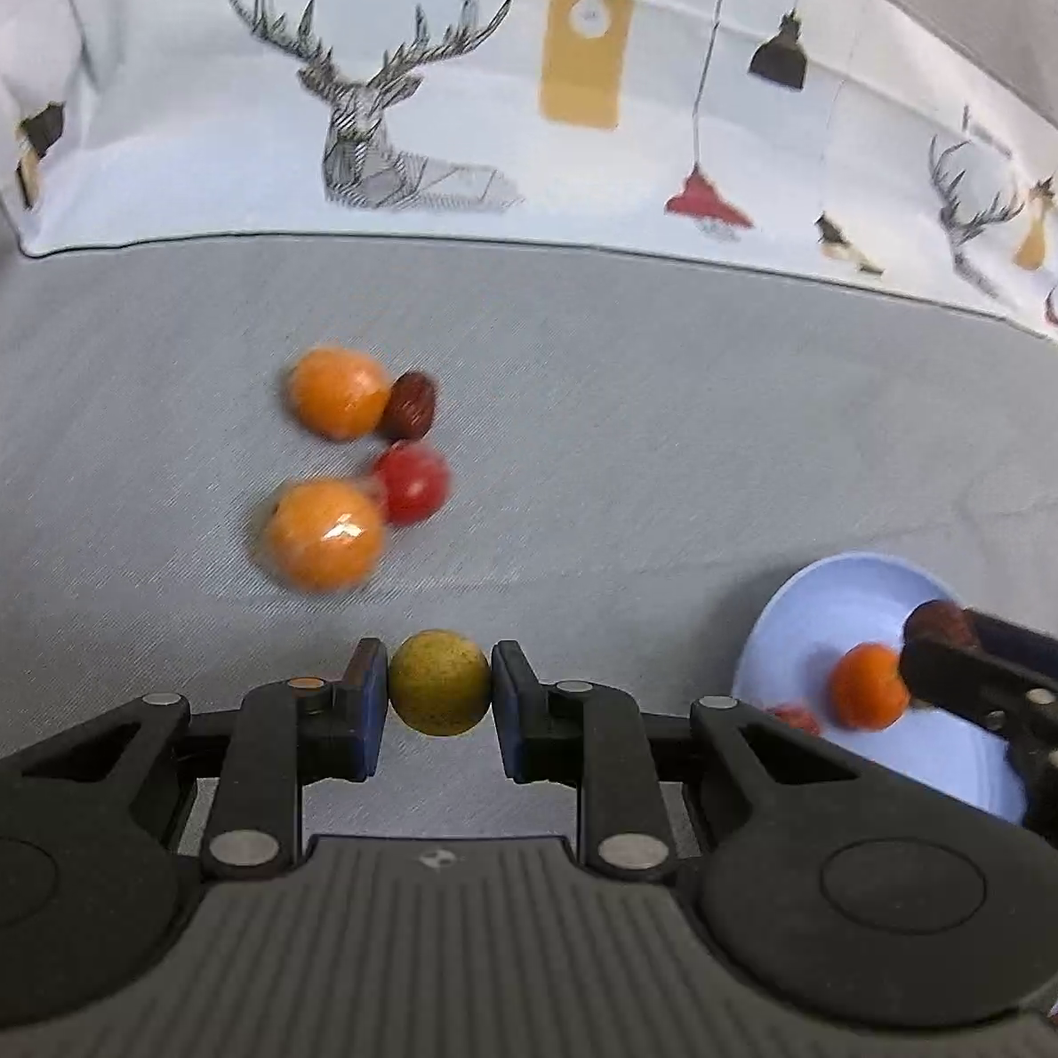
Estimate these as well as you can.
1. Width of the red fruit at (415,477) please.
[A] 0.048 m
[B] 0.025 m
[C] 0.091 m
B
2. What depth does the camera see the small yellow-green round fruit at (440,674) at?
[A] 0.085 m
[B] 0.055 m
[C] 0.036 m
[D] 0.132 m
D
